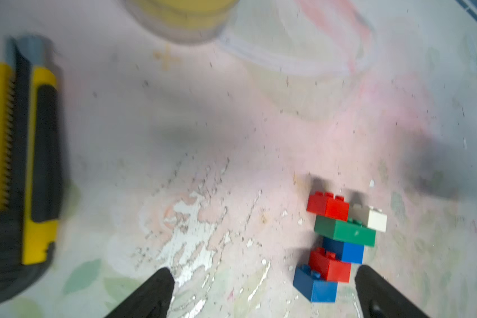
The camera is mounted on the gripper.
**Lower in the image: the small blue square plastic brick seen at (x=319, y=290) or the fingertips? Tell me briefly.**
In the image, the small blue square plastic brick seen at (x=319, y=290) appears lower than the fingertips.

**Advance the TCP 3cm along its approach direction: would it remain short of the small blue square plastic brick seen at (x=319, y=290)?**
Yes.

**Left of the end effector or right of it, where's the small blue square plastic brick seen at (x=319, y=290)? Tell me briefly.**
Right, as far as I can tell.

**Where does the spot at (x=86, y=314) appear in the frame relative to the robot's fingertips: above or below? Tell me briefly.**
In the frame, the spot at (x=86, y=314) is below the robot's fingertips.

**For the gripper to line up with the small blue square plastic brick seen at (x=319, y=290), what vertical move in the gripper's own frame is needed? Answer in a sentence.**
Shift 10.8cm down to line up.

